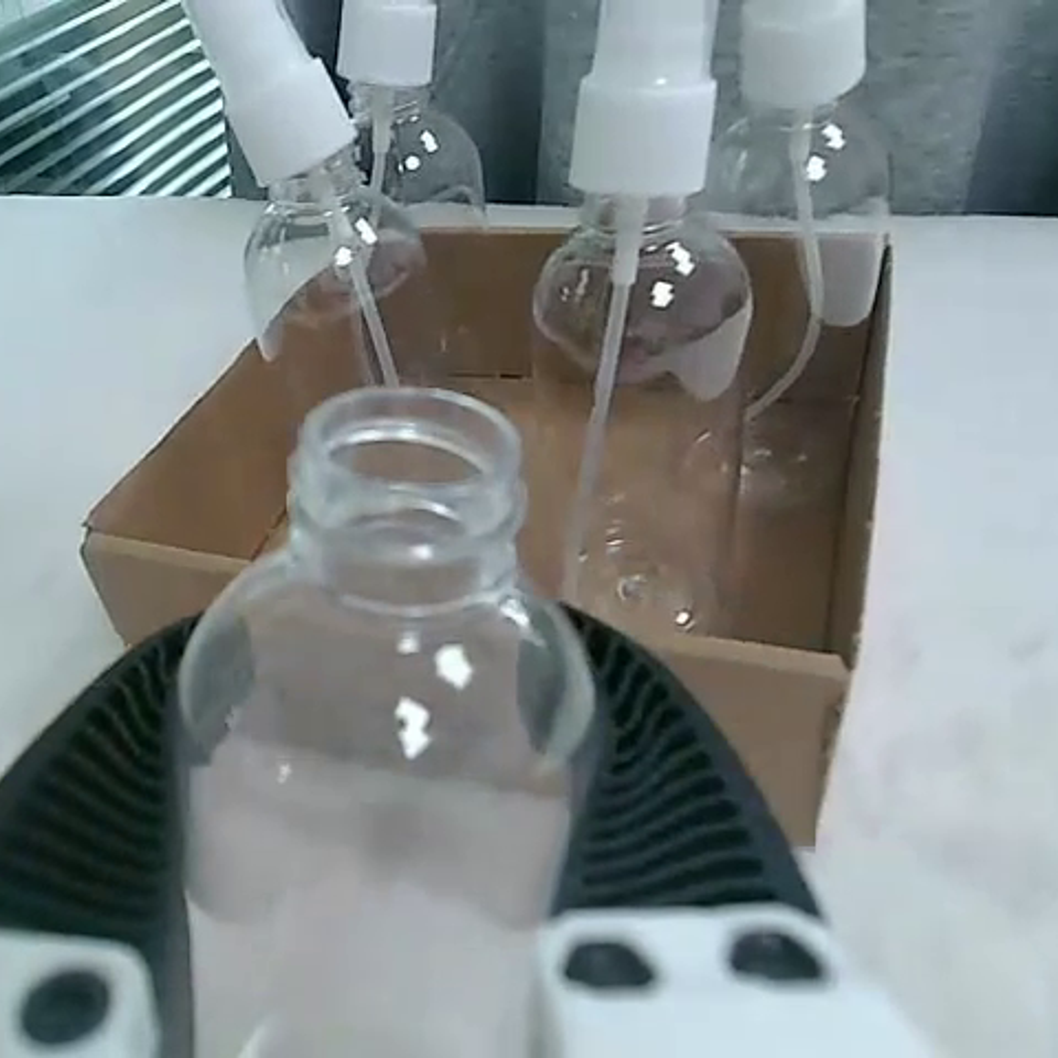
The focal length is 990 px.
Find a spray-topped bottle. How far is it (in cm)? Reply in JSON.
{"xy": [644, 303], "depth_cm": 17.3}
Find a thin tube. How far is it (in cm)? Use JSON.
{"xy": [629, 210], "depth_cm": 16.4}
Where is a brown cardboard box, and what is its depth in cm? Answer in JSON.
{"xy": [195, 512], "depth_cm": 25.4}
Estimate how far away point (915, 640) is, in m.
0.24
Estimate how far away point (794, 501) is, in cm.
28.3
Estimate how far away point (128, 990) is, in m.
0.07
